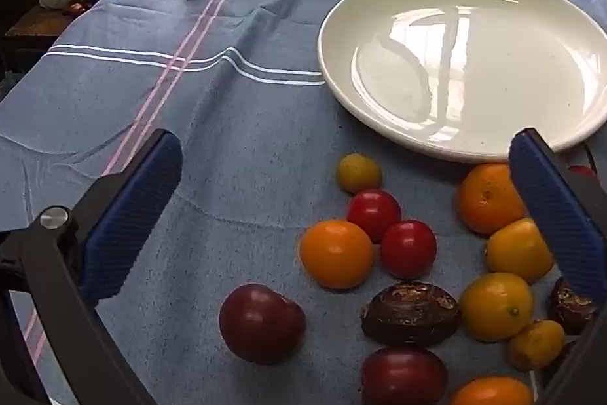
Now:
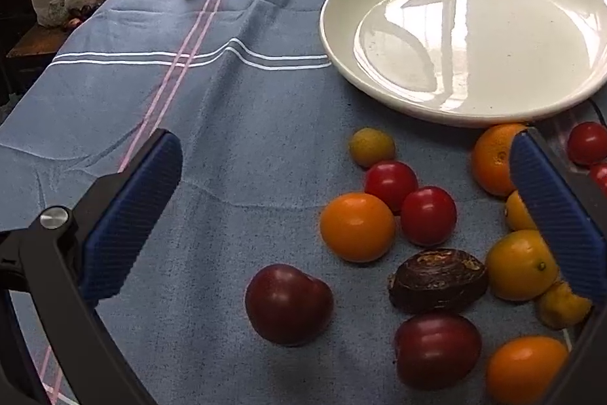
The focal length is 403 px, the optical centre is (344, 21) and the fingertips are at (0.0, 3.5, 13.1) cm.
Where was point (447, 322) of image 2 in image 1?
[416, 357]
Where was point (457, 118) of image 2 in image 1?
[446, 153]
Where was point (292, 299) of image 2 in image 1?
[266, 319]
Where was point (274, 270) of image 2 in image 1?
[249, 290]
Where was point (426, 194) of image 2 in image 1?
[408, 228]
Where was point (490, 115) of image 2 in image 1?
[479, 153]
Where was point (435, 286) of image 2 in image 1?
[407, 321]
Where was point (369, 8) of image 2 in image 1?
[369, 27]
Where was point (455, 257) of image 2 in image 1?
[430, 293]
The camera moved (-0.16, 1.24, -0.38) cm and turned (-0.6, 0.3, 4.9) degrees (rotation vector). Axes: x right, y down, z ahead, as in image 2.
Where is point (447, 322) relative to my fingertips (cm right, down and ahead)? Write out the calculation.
In image 1: (416, 357)
Lens distortion: too large to triangulate
Depth ≈ 12.9 cm
Right of the camera ≈ 4.3 cm
Down from the camera ≈ 12.5 cm
From the fingertips = (right, down, depth) − fingertips = (4.3, 12.5, 12.9) − (0.0, 3.5, 13.1) = (4.3, 9.0, -0.2) cm
Between the fingers? no
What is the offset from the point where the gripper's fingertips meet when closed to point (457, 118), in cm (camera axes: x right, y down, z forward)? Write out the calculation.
In image 1: (446, 153)
Lens distortion: too large to triangulate
Depth ≈ 22.4 cm
Right of the camera ≈ 6.6 cm
Down from the camera ≈ 5.7 cm
From the fingertips = (right, down, depth) − fingertips = (6.6, 5.7, 22.4) − (0.0, 3.5, 13.1) = (6.6, 2.2, 9.3) cm
Between the fingers? no
